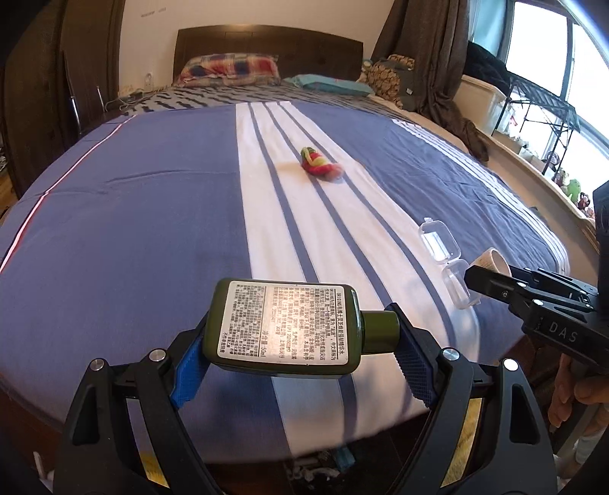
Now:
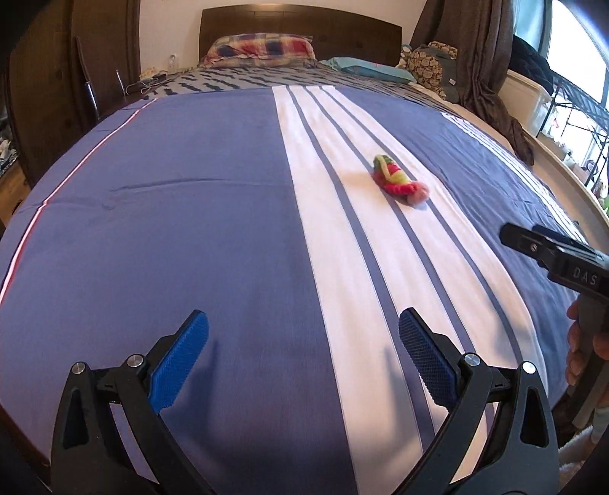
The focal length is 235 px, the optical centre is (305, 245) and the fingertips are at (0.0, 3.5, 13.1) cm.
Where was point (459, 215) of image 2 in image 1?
[374, 187]
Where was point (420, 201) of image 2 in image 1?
[335, 177]
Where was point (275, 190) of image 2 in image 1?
[226, 177]
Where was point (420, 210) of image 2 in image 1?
[336, 184]
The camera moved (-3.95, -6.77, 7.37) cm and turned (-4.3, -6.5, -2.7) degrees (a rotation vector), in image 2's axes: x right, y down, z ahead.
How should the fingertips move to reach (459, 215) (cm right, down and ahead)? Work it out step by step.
In image 1: (374, 187)
Lens distortion: too large to triangulate
Depth by eye: about 23.4 cm
Right of the camera: about 18.3 cm
Down from the camera: about -3.6 cm
Offset = (right, down, depth) - fingertips = (18.3, -3.6, 23.4) - (0.0, 3.5, 13.1) = (18.3, -7.1, 10.3) cm
Between the fingers? no
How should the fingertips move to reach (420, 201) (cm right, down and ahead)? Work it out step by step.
In image 1: (335, 177)
Lens distortion: too large to triangulate
Depth by eye: about 22.8 cm
Right of the camera: about 12.3 cm
Down from the camera: about -4.8 cm
Offset = (right, down, depth) - fingertips = (12.3, -4.8, 22.8) - (0.0, 3.5, 13.1) = (12.3, -8.3, 9.7) cm
Between the fingers? no
